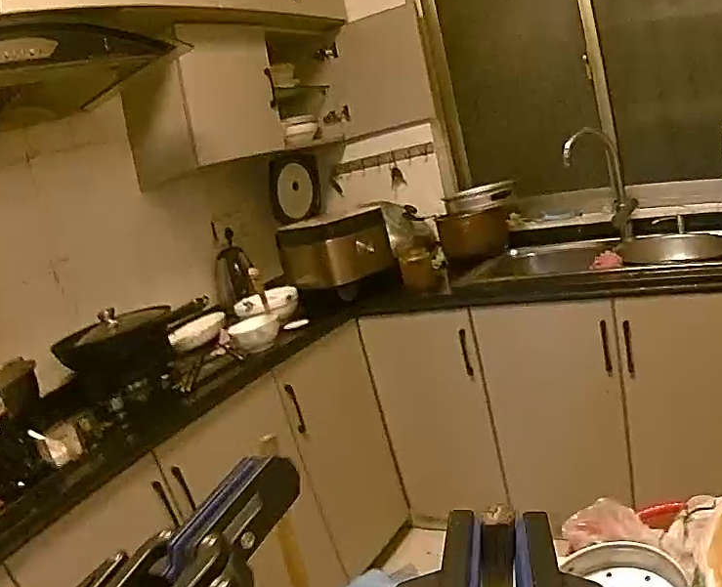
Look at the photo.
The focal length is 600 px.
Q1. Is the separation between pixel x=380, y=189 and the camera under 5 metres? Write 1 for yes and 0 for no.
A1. 1

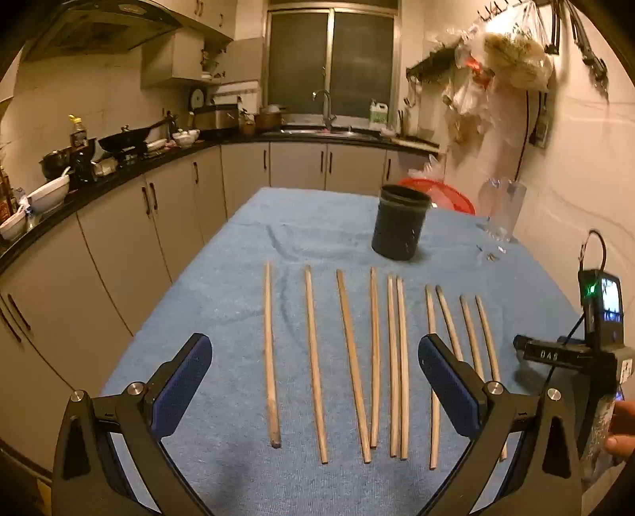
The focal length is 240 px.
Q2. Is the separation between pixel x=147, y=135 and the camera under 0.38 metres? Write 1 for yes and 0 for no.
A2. 0

